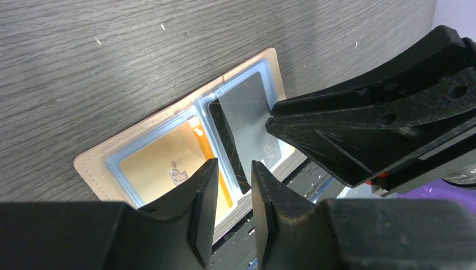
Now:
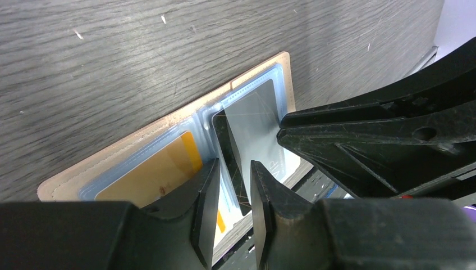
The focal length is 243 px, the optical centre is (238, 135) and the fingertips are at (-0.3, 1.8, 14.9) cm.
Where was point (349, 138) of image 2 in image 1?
[325, 125]
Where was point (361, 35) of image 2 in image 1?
[347, 34]
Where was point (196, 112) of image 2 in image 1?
[194, 101]
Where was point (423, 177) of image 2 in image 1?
[391, 158]
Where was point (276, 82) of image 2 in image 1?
[264, 75]
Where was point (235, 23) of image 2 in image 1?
[223, 27]
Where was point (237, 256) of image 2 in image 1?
[237, 237]
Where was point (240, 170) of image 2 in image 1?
[236, 151]
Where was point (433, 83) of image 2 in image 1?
[399, 70]
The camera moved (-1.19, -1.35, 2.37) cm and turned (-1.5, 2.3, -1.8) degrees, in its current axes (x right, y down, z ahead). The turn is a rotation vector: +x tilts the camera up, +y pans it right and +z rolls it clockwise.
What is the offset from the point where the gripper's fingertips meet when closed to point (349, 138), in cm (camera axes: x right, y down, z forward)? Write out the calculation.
Same point in image 1: (325, 125)
Lens distortion: small
With the camera's turn undone = (325, 125) rotated by (1.5, -2.3, 1.8) degrees = (315, 121)
Disparity in x = 315 - 349 = -34 px
Pixels from centre = 315 - 238 = 77 px
Depth = (focal length · move right - pixels from centre · move ahead) / disparity = (243 · (-1.19) - 77 · 2.37) / (-34) = (-289.17 - 182.49) / (-34) = -471.66 / (-34) = 13.9 cm
Right of the camera = (x - centre x) · depth / focal length = (349 - 238) · 13.9 / 243 = 6.3 cm
Down from the camera = (y - centre y) · depth / focal length = (138 - 135) · 13.9 / 243 = 0.2 cm
Offset = (right, down, depth) - fingertips = (6.3, 0.2, 13.9) - (-0.3, 1.8, 14.9) = (6.6, -1.6, -1.0) cm
If I closed now, would that point be between the fingertips? no
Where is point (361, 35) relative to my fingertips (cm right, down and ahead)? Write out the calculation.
Same point in image 1: (347, 34)
Lens distortion: small
With the camera's turn undone = (347, 34) rotated by (1.5, -2.3, 1.8) degrees = (340, 32)
Disparity in x = 340 - 361 = -21 px
Pixels from centre = 340 - 238 = 102 px
Depth = (focal length · move right - pixels from centre · move ahead) / disparity = (243 · (-1.19) - 102 · 2.37) / (-21) = (-289.17 - 241.74) / (-21) = -530.91 / (-21) = 25.3 cm
Right of the camera ≈ 13.0 cm
Down from the camera ≈ -10.5 cm
Offset = (right, down, depth) - fingertips = (13.0, -10.5, 25.3) - (-0.3, 1.8, 14.9) = (13.3, -12.3, 10.4) cm
If I closed now, would that point be between the fingertips? no
